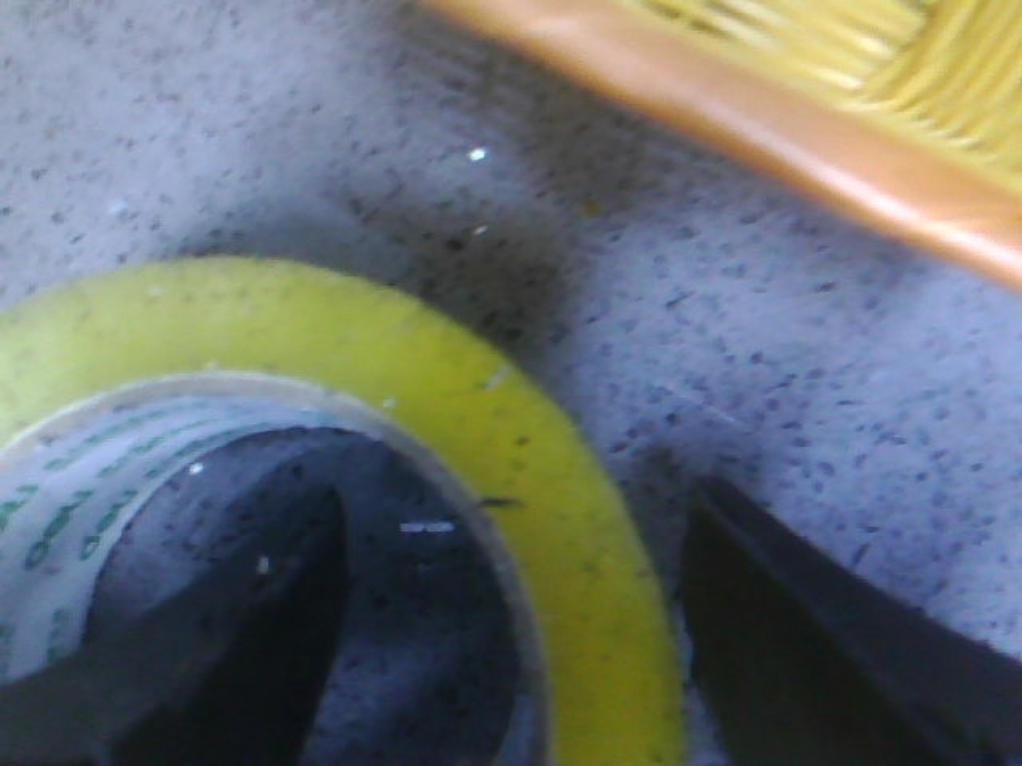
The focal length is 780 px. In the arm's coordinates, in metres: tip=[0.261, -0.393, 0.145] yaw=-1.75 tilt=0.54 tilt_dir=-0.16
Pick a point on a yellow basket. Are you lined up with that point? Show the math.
Yellow basket: at (882, 104)
Spot straight below the gripper: (509, 574)
Error right in the image ~ 0.039 m
Error up in the image ~ 0.056 m
Image right, in the arm's axes = (cos(yaw), sin(yaw)) = (cos(-1.75), sin(-1.75)) = (-0.178, -0.984)
Image up, in the arm's axes = (-sin(yaw), cos(yaw)) = (0.984, -0.178)
Move = error right * image right + error up * image up = 0.039 * (-0.178, -0.984) + 0.056 * (0.984, -0.178) = (0.048, -0.048) m
New position = tip + move = (0.261, -0.393) + (0.048, -0.048) = (0.309, -0.441) m
Length of the move = sqrt(0.048**2 + (-0.048)**2) = 0.068 m
Lined up (within 0.02 m)? 0.068 >= 0.02, so no
